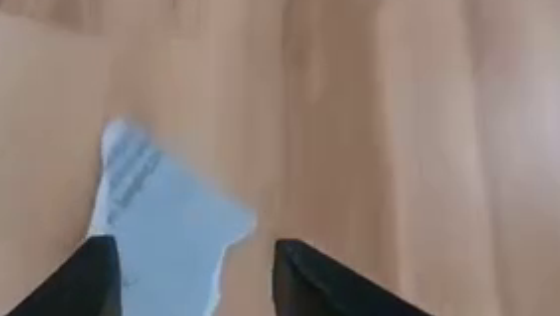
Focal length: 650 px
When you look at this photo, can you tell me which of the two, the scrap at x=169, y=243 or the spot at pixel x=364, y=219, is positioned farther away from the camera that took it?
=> spot at pixel x=364, y=219
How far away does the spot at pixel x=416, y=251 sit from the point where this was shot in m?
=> 0.279
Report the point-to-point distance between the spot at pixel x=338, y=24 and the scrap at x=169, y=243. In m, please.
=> 0.134
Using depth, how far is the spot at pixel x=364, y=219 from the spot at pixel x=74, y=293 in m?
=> 0.202
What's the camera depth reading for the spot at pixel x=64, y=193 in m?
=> 0.216
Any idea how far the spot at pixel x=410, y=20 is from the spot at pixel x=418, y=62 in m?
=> 0.022
